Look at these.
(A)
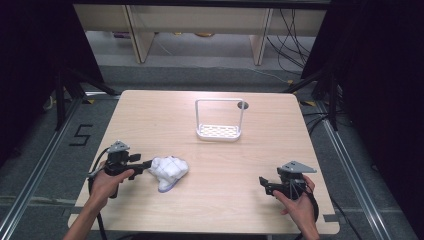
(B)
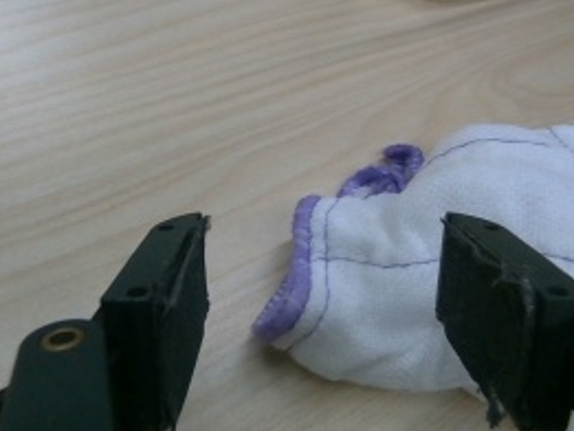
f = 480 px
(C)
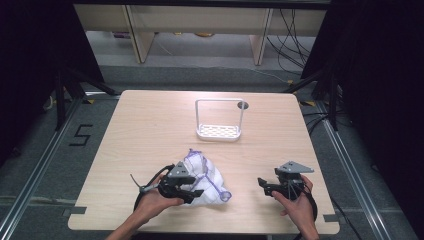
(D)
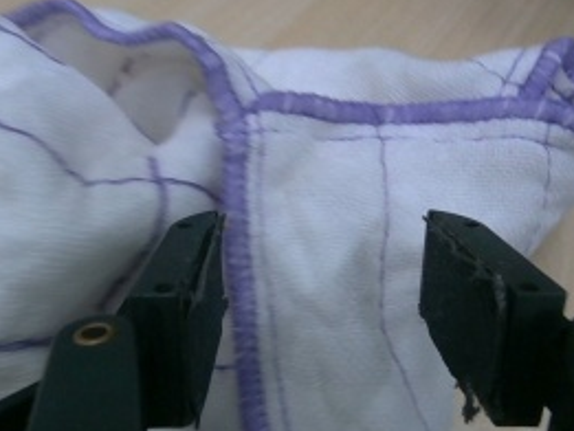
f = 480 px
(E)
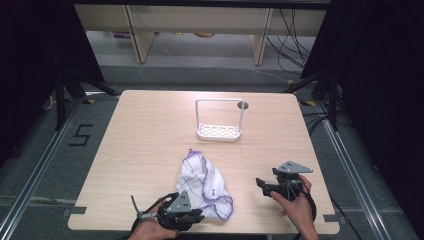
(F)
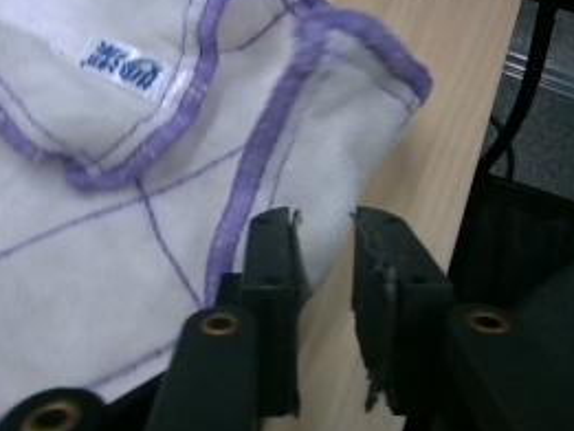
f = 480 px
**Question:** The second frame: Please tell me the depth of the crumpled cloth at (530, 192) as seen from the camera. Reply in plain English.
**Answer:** The depth is 5 inches.

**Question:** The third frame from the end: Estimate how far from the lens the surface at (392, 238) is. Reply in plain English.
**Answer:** The camera is 5 inches from the surface at (392, 238).

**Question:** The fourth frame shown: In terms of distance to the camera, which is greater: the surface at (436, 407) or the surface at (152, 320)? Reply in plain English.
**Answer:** The farther one is the surface at (436, 407).

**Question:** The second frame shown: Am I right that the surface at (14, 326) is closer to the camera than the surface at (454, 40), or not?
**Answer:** yes

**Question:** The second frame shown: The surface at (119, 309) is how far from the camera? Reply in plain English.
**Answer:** 3 inches from the camera.

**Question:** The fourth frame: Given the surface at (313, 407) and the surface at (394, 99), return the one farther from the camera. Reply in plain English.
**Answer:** I'd go with the surface at (394, 99).

